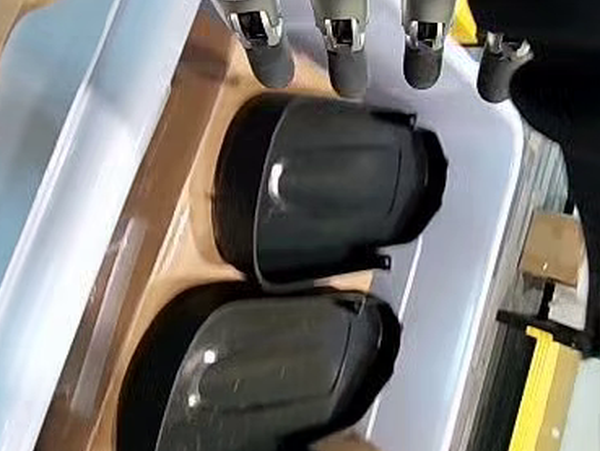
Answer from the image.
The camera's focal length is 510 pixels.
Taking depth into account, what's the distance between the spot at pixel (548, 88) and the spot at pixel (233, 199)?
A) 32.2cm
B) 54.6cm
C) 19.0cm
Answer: A
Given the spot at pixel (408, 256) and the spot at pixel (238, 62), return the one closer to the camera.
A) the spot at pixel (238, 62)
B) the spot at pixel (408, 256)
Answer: A
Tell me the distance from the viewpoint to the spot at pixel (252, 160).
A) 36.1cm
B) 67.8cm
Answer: A
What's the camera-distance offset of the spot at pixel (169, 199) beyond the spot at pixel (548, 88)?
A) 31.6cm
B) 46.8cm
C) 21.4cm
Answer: A
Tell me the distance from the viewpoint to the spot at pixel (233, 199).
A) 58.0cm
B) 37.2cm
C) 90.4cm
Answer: B
